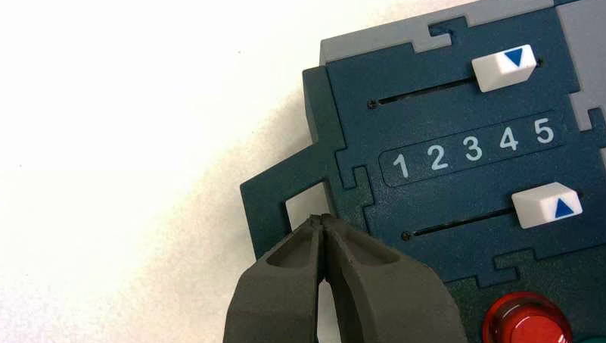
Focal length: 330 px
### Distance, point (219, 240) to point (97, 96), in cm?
Roughly 12.9 centimeters.

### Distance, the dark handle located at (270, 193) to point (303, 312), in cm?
Roughly 7.1 centimeters.

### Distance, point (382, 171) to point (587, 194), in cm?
Roughly 8.4 centimeters.

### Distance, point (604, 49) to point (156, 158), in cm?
Roughly 24.3 centimeters.

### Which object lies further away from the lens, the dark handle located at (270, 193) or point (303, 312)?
The dark handle located at (270, 193).

